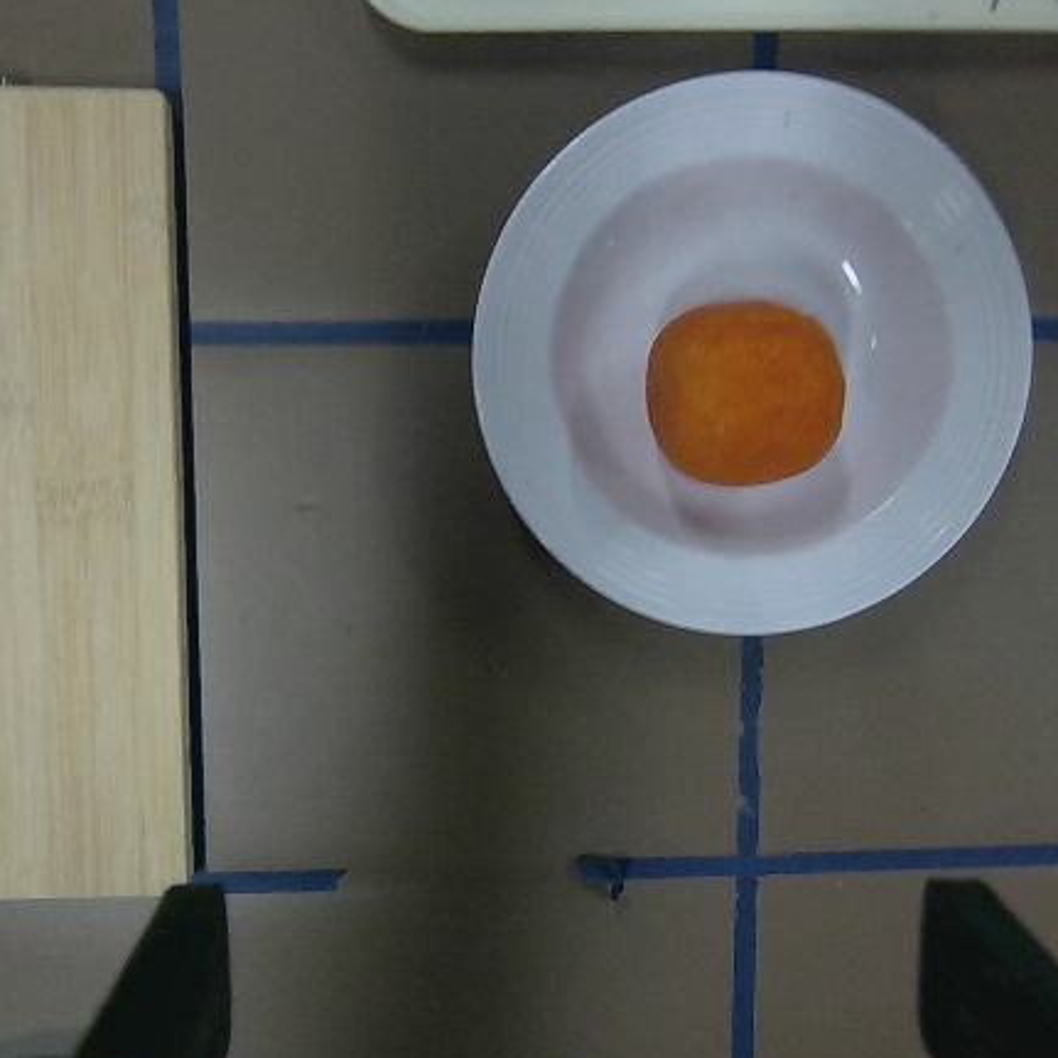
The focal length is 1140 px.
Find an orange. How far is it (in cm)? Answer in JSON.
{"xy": [745, 371], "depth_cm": 40.9}
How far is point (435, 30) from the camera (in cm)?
44.7
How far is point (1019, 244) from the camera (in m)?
0.481
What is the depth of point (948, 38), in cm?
47.0
